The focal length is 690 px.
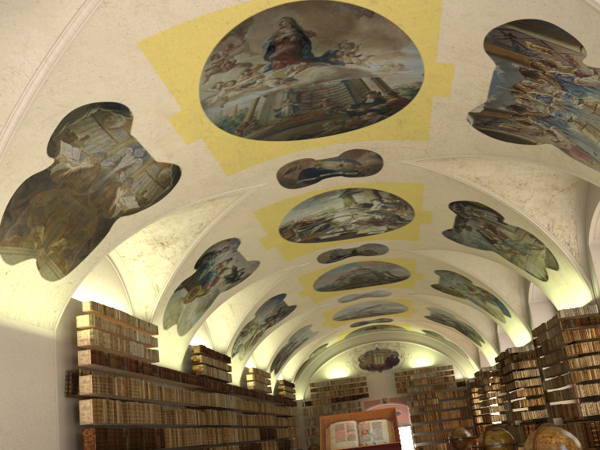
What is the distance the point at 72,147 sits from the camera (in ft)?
35.5

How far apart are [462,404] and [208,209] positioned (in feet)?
91.7

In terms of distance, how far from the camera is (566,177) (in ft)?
51.0

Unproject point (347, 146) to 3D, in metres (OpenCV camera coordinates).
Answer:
(1.01, -1.65, 14.73)

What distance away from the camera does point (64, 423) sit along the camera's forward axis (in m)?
12.9

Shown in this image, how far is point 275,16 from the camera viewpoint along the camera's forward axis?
32.9 ft

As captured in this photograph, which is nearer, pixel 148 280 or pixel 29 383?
pixel 29 383

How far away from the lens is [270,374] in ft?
111

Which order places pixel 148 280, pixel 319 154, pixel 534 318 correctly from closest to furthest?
pixel 319 154
pixel 148 280
pixel 534 318

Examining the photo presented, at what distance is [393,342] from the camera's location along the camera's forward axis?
41.6 m

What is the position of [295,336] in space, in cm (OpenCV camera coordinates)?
(-21, 544, 3340)

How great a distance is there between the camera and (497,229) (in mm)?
18160

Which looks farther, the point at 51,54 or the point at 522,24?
the point at 522,24

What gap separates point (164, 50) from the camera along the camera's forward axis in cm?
1005

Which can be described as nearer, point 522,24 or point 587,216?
point 522,24

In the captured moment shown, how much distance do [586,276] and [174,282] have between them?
32.9ft

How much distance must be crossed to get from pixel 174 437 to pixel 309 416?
2494cm

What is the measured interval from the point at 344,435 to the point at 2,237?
20.4 feet

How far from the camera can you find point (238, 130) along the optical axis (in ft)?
42.7

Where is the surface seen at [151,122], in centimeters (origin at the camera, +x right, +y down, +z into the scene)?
(-248, -171, 1156)

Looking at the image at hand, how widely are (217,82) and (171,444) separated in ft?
31.6

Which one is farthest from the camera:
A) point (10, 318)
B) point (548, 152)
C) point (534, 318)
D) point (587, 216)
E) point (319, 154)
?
point (534, 318)

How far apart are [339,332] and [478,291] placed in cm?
1459
